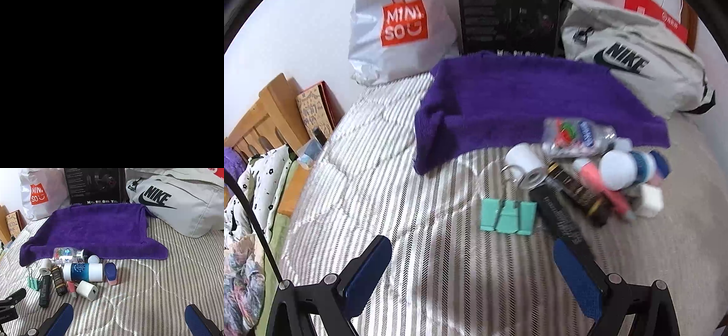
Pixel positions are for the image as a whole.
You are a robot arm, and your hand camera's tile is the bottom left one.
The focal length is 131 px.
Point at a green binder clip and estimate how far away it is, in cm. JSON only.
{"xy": [33, 283], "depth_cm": 24.2}
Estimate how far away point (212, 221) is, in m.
0.274
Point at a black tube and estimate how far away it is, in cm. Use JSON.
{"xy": [45, 290], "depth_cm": 23.1}
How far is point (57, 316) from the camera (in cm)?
8.1
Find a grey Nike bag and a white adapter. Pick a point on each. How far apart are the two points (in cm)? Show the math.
Grey Nike bag: pixel (186, 197), depth ≈ 26.9 cm
White adapter: pixel (87, 290), depth ≈ 21.6 cm
Offset across the image ≈ 30.2 cm
Depth offset = 26.9 - 21.6 = 5.3 cm
Distance = sqrt(offset across the image^2 + depth offset^2) = sqrt(30.2^2 + 5.3^2) = 30.7 cm
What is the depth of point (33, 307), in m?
0.214
